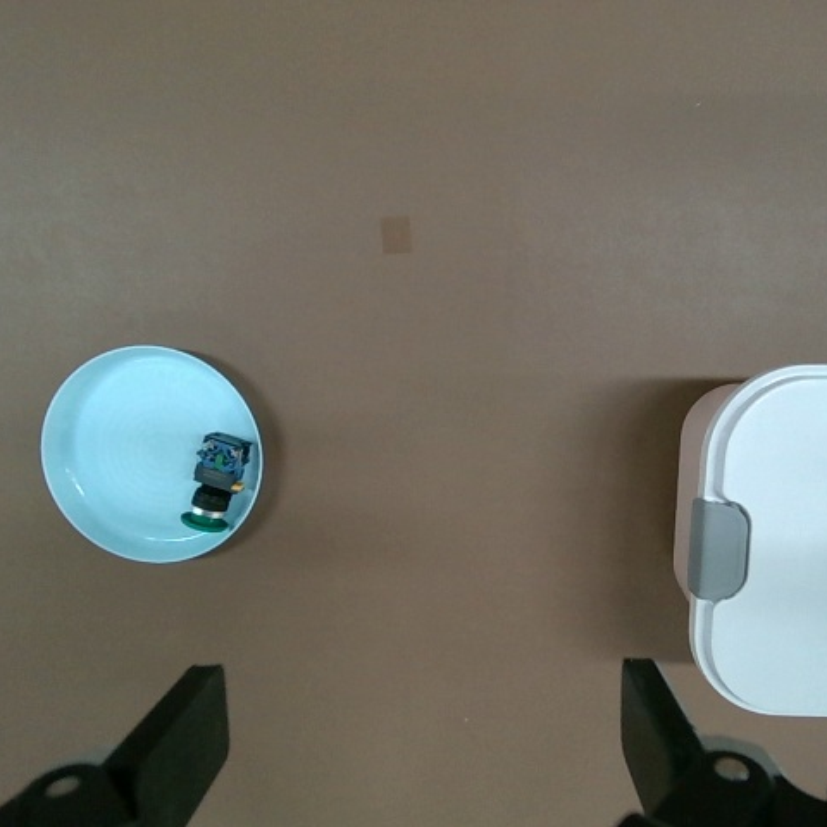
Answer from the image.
In the real world, how wide is the light blue plate at (130, 417) (m)? approx. 0.183 meters
